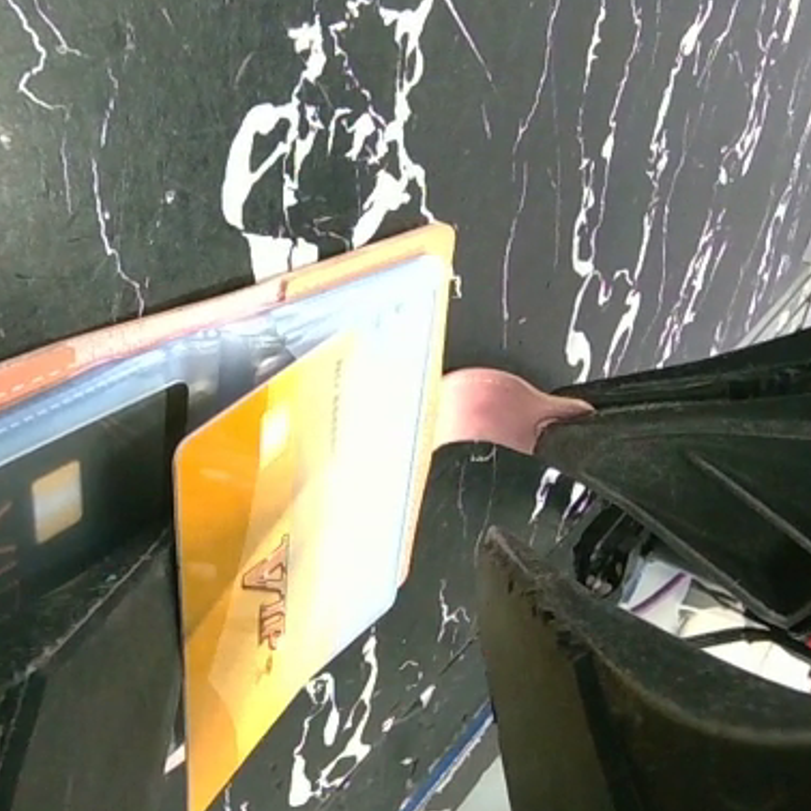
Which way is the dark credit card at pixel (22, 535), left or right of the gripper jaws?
Left, no doubt.
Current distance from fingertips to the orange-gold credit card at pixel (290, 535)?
About 1.6cm straight-line.
